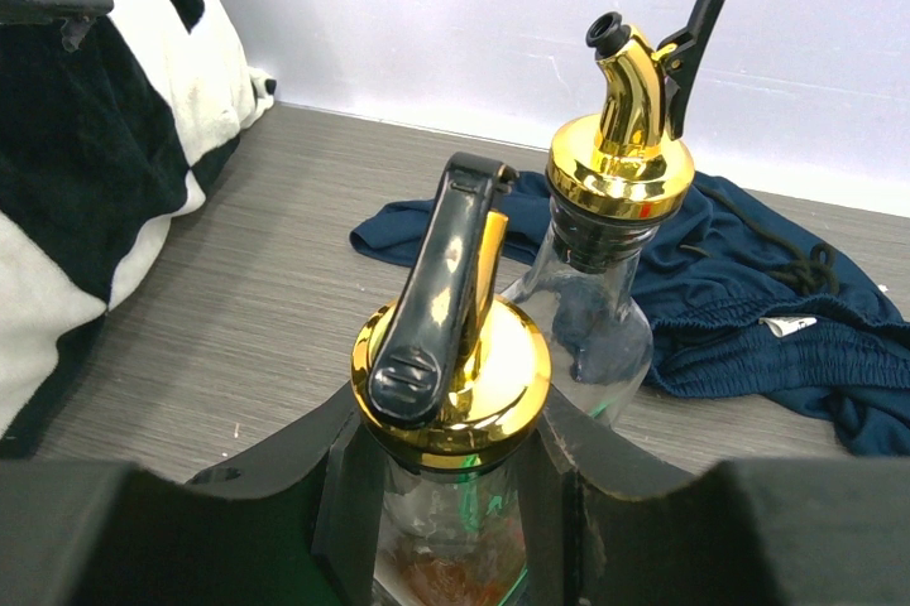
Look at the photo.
**Question:** what's the side-to-side gap from the fingers to the blue cloth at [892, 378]
(Unit: millimetres)
**Answer:** 281mm to the right

**Question:** Would a 47mm advance of the TCP along its approach vector fall short of the blue cloth? (Y/N)
**Answer:** Y

